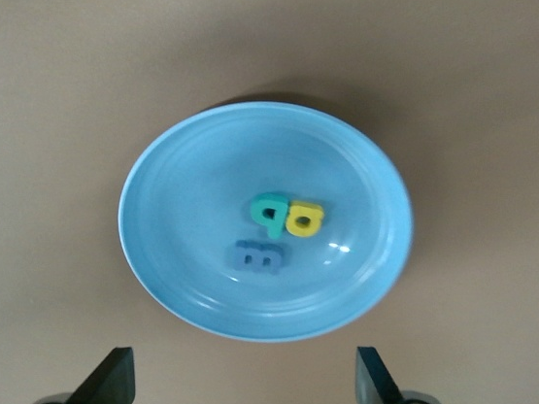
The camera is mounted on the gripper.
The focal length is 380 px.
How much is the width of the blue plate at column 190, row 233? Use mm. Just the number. 191
